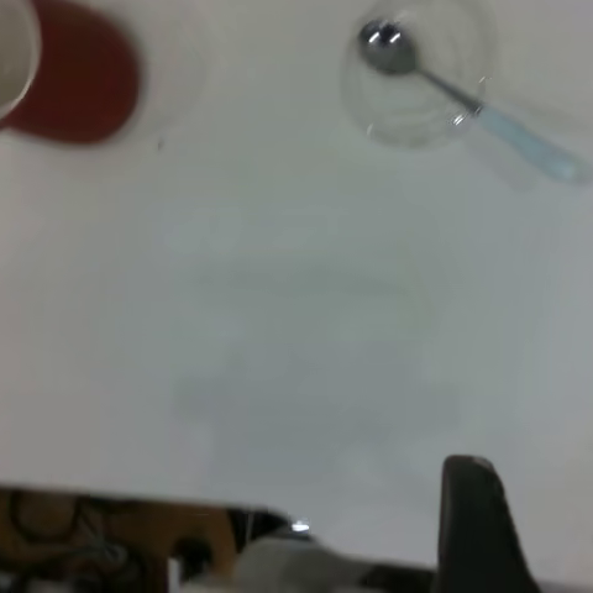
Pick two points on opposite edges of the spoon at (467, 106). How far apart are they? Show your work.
Physical size ≈ 14.5 cm
Endpoints: (362, 29), (572, 182)
Size in the image = √((572 - 362)² + (182 - 29)²) = 260 px
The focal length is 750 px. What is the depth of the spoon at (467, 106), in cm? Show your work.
Distance from the camera = focal length · physical size / size in the image = 750 · 14.5 / 260 = 41.8 cm
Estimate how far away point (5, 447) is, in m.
0.56
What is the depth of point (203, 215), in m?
0.48
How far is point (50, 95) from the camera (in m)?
0.43
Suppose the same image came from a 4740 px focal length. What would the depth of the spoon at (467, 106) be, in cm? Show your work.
Distance from the camera = focal length · physical size / size in the image = 4740 · 14.5 / 260 = 264.3 cm
